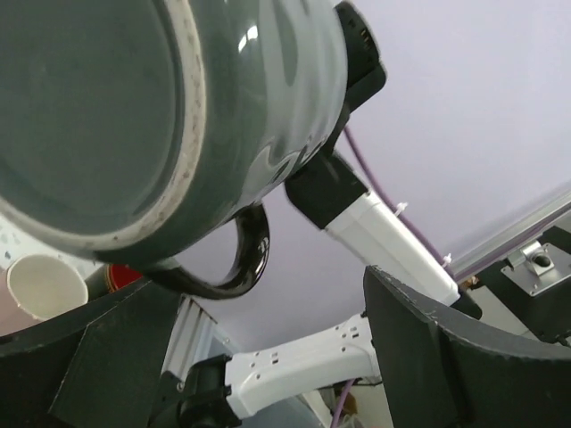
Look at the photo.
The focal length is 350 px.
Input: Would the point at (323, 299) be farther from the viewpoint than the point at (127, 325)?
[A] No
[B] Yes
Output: B
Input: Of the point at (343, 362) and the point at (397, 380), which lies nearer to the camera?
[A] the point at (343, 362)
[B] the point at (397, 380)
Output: B
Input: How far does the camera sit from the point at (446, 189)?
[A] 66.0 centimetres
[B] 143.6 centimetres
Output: A
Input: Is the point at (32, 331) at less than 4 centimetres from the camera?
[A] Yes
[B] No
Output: B
